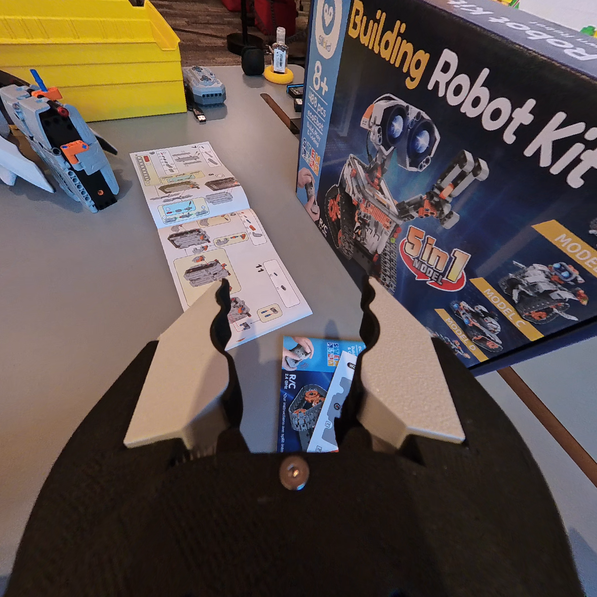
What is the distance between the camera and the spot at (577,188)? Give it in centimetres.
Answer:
approximately 10.9 cm
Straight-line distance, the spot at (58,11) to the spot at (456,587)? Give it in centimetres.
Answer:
approximately 80.0 cm
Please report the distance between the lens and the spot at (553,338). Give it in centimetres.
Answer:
approximately 13.7 cm
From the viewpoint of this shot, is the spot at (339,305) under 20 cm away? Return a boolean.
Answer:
false
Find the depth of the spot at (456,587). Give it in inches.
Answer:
approximately 1.5 in
